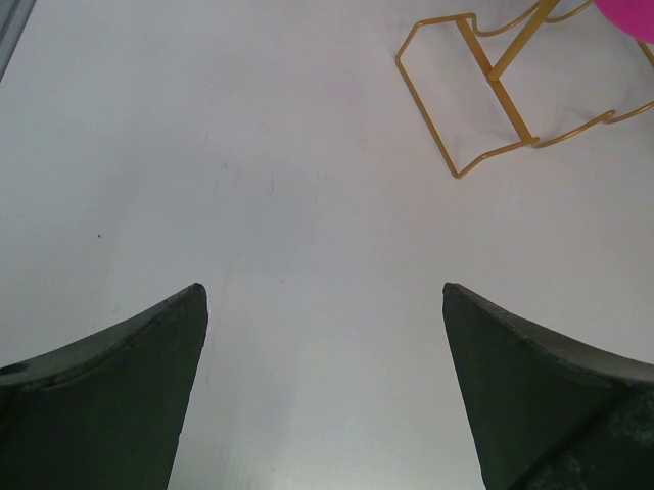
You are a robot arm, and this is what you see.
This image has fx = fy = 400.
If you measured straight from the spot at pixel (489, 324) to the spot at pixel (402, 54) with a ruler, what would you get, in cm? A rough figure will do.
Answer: Somewhere around 39 centimeters.
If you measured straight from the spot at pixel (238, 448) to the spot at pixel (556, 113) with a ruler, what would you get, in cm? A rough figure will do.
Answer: Somewhere around 47 centimeters.
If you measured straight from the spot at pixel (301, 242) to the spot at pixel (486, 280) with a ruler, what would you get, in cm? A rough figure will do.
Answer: Somewhere around 18 centimeters.
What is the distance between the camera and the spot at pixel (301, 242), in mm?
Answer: I'd estimate 352 millimeters.
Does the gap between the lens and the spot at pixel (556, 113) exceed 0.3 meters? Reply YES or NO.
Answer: YES.
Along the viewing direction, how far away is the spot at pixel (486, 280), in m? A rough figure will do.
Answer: 0.37 meters, roughly.
